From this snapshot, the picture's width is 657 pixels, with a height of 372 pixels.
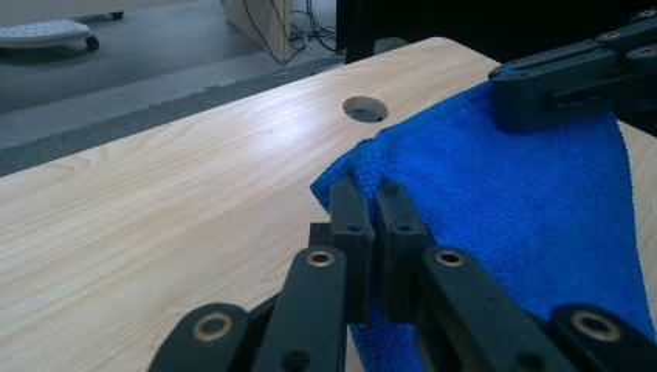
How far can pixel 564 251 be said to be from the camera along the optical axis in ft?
0.389

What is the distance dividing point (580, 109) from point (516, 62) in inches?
1.40

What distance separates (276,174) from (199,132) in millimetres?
90

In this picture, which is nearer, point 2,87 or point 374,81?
point 374,81

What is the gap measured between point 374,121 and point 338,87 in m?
0.070

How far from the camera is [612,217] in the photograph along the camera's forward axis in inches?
4.97

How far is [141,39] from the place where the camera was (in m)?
1.595

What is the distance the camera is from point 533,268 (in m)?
0.113

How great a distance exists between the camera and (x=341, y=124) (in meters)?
0.339

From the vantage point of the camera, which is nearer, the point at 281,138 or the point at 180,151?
the point at 180,151

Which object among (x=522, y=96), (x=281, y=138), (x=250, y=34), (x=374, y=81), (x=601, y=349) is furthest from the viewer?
(x=250, y=34)

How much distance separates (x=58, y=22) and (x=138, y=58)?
0.327 meters

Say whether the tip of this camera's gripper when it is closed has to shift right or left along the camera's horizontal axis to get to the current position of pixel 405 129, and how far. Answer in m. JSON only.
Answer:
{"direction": "right", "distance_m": 0.021}

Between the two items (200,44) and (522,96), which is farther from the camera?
(200,44)

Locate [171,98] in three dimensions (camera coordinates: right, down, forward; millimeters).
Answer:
(-615, -341, 1303)

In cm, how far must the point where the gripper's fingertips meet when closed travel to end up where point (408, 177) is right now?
2.4

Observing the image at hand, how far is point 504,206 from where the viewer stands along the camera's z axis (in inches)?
4.91

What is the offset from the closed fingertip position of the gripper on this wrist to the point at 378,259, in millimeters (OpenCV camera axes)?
(3, 11, -28)

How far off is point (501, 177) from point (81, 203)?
0.895ft

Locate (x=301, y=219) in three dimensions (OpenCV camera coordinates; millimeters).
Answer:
(-21, 25, 254)

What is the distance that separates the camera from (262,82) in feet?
4.739

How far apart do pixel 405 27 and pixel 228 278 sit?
1.422 metres

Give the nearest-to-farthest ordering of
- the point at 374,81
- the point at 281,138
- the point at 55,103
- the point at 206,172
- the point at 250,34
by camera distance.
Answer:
the point at 206,172 → the point at 281,138 → the point at 374,81 → the point at 55,103 → the point at 250,34

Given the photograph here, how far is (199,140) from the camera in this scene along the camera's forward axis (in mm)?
302

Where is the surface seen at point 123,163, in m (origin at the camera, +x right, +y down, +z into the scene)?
(-0.169, -0.019, 0.275)

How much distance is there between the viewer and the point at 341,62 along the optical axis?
1635mm

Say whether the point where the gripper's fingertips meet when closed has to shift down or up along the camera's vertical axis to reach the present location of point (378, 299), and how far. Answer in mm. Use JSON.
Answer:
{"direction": "down", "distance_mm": 22}
